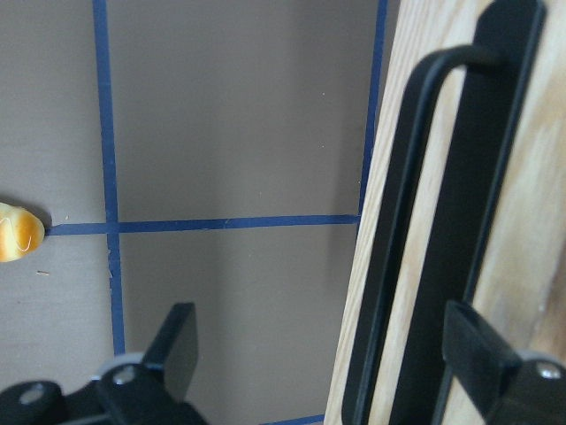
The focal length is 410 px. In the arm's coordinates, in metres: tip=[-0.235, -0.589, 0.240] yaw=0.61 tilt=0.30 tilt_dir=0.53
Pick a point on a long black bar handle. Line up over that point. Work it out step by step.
Long black bar handle: at (423, 88)
Spot straight below the gripper: (232, 197)
Error right in the image: about 0.029 m
Error up in the image: about 0.081 m
Image right, in the arm's axes = (cos(yaw), sin(yaw)) = (cos(0.61), sin(0.61)) = (0.820, 0.573)
Image up, in the arm's axes = (-sin(yaw), cos(yaw)) = (-0.573, 0.820)
Move = error right * image right + error up * image up = 0.029 * (0.820, 0.573) + 0.081 * (-0.573, 0.820) = (-0.023, 0.083) m
New position = tip + move = (-0.235, -0.589) + (-0.023, 0.083) = (-0.258, -0.506) m
Length of the move = sqrt((-0.023)^2 + 0.083^2) = 0.086 m
Lined up to begin with (within 0.02 m)? 0.086 >= 0.02, so no
